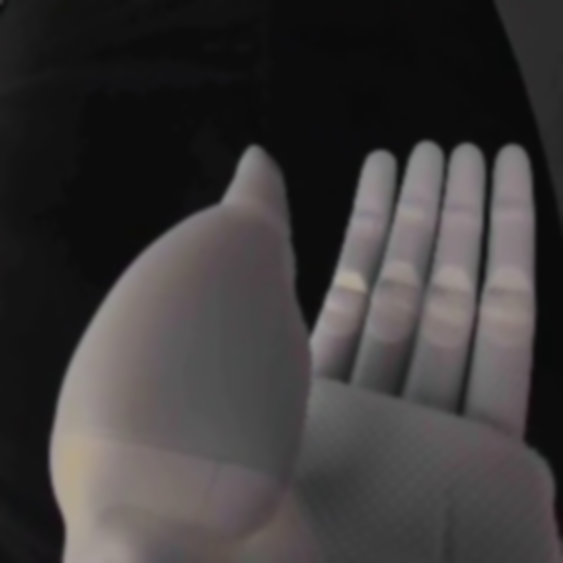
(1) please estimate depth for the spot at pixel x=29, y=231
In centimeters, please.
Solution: 67.4
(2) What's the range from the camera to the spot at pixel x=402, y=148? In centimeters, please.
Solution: 58.9
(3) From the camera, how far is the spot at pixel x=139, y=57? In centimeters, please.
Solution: 68.4
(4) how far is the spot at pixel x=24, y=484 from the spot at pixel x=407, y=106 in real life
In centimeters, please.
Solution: 117.2
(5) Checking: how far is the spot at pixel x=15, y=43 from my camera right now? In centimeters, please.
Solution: 78.5
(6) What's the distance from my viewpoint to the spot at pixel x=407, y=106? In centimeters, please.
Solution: 59.4
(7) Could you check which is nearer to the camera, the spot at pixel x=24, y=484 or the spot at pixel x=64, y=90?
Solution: spot at pixel x=24, y=484
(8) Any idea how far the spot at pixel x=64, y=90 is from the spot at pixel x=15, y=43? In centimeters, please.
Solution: 45.6
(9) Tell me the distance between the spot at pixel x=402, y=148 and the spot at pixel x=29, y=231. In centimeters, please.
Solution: 91.9
